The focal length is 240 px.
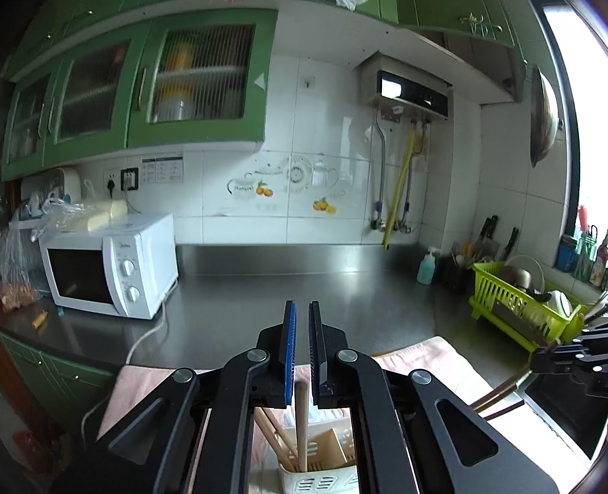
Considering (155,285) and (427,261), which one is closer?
(155,285)

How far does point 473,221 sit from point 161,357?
1.32 meters

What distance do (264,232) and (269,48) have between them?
0.65m

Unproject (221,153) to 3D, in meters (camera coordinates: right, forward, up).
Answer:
(-0.300, 0.793, 0.338)

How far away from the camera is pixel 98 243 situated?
45.0 cm

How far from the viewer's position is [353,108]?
83.9 cm

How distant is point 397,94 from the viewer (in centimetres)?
67.9

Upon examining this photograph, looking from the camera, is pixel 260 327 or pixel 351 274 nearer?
pixel 260 327

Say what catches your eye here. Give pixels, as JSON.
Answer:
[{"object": "single wooden chopstick", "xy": [302, 427]}, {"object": "white utensil caddy", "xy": [321, 481]}]

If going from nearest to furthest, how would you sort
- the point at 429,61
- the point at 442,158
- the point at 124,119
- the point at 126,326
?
the point at 124,119
the point at 126,326
the point at 429,61
the point at 442,158

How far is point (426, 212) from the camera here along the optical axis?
102.2 centimetres

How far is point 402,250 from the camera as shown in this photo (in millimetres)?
1073

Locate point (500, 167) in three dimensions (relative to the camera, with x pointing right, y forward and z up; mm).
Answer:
(885, 766, 359)

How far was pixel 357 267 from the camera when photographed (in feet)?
3.41

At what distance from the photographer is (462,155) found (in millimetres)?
840

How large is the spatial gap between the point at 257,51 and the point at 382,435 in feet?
2.23

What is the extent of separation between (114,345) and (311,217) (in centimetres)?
81.4

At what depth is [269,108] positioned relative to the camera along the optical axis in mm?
778
